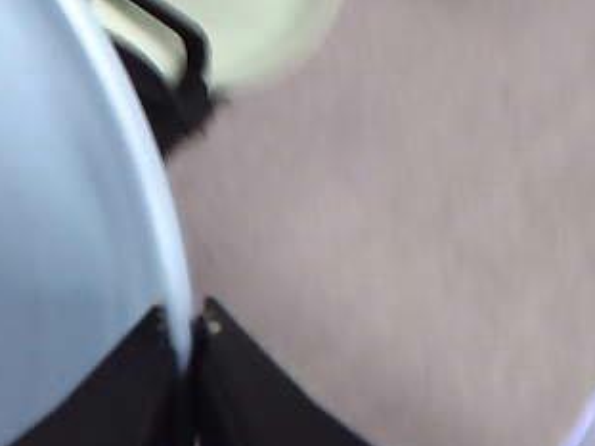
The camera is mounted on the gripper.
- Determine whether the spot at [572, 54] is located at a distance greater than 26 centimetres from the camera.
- yep
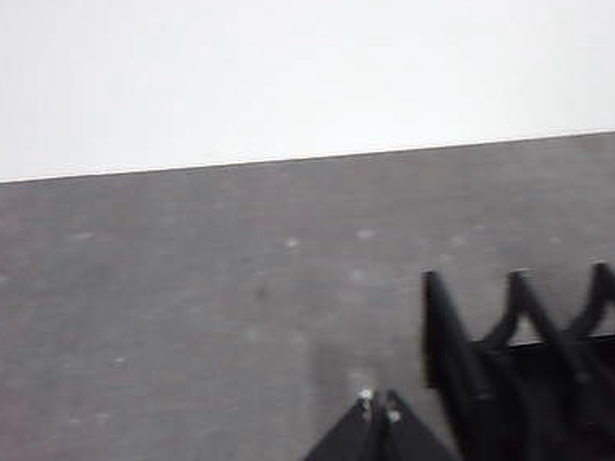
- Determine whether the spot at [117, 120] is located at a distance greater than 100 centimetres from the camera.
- nope
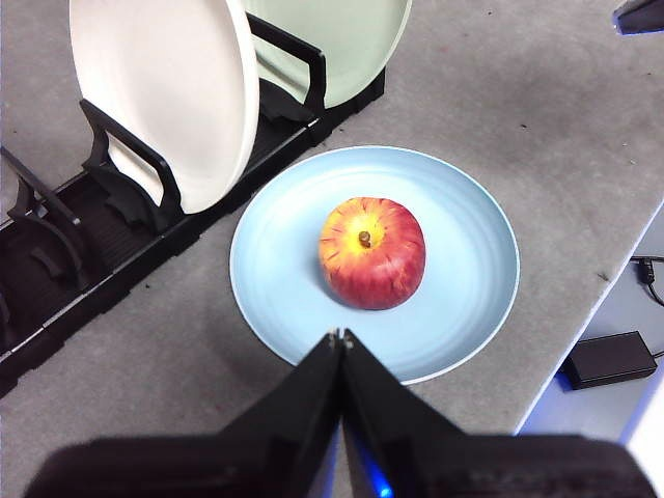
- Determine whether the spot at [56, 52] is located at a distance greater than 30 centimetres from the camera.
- yep
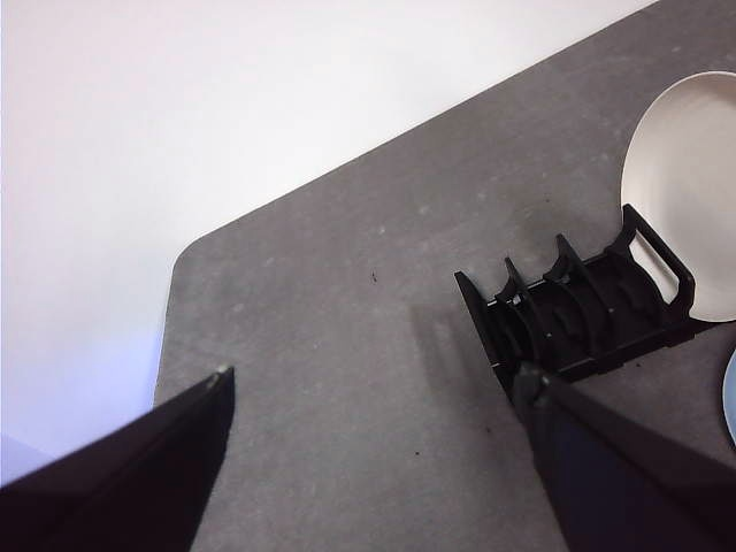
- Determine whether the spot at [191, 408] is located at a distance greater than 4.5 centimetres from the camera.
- yep
